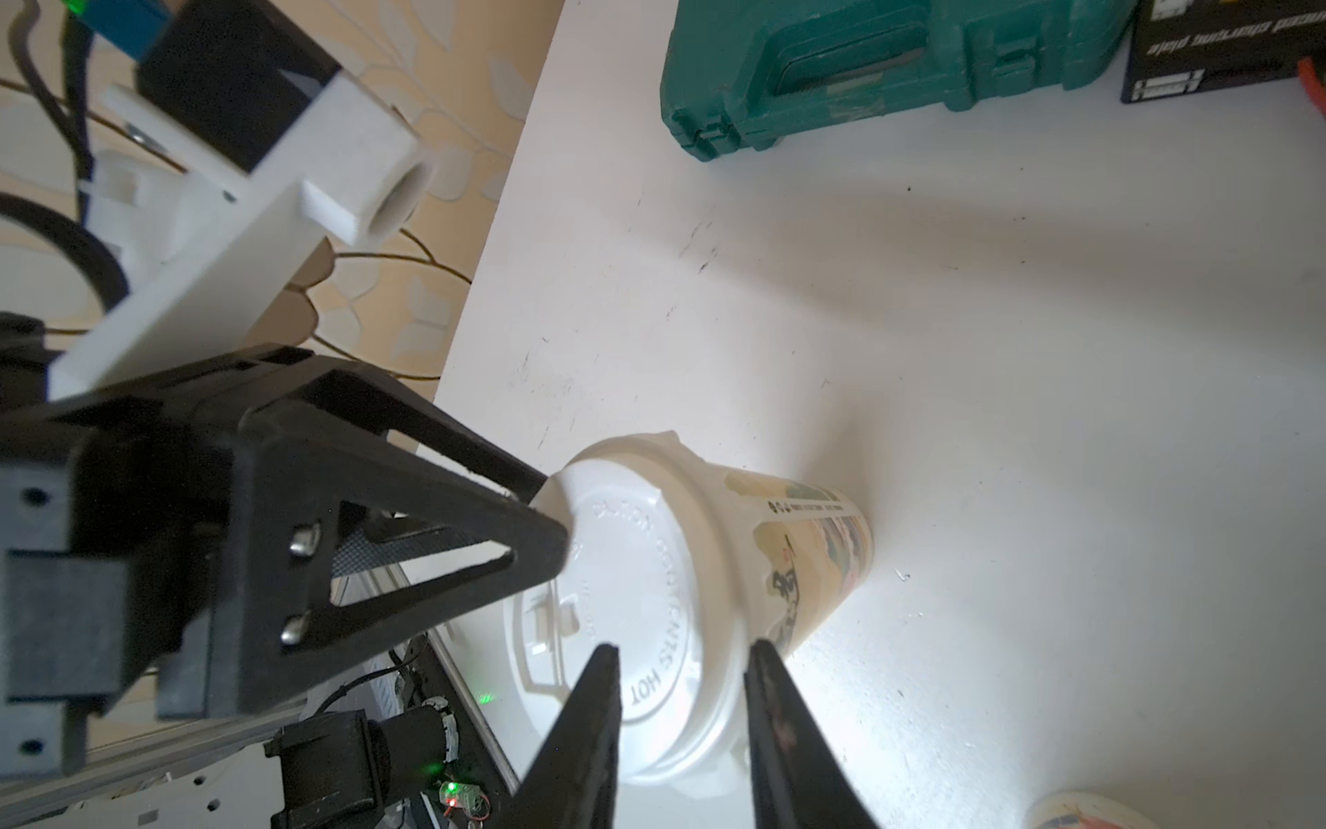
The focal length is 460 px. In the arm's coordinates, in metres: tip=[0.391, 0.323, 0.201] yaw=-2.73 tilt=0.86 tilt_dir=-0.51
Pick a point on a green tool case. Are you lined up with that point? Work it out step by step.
Green tool case: at (775, 67)
Where the gripper would land if it went straight down: (728, 645)
Error right in the image ≈ -0.034 m, ignoring height (the point only appears right of the landing spot because of the viewpoint)
Error up in the image ≈ 0.280 m
Image right, in the arm's axes = (cos(yaw), sin(yaw)) = (cos(-2.73), sin(-2.73)) = (-0.916, -0.400)
Image up, in the arm's axes = (-sin(yaw), cos(yaw)) = (0.400, -0.916)
Move = error right * image right + error up * image up = -0.034 * (-0.916, -0.400) + 0.280 * (0.400, -0.916) = (0.143, -0.243) m
Target = tip + move = (0.391, 0.323) + (0.143, -0.243) = (0.534, 0.080) m
Length of the move = sqrt(0.143^2 + (-0.243)^2) = 0.282 m
Lined up (within 0.02 m)? 0.282 >= 0.02, so no
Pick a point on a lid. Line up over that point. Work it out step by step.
Lid: at (619, 597)
Where the gripper would land if it went straight down: (728, 645)
Error right in the image ≈ -0.034 m
Error up in the image ≈ 0.007 m
Image right, in the arm's axes = (cos(yaw), sin(yaw)) = (cos(-2.73), sin(-2.73)) = (-0.916, -0.400)
Image up, in the arm's axes = (-sin(yaw), cos(yaw)) = (0.400, -0.916)
Move = error right * image right + error up * image up = -0.034 * (-0.916, -0.400) + 0.007 * (0.400, -0.916) = (0.034, 0.007) m
Target = tip + move = (0.391, 0.323) + (0.034, 0.007) = (0.425, 0.330) m
Length of the move = sqrt(0.034^2 + 0.007^2) = 0.035 m
Lined up before the move (within 0.02 m)? 0.035 >= 0.02, so no
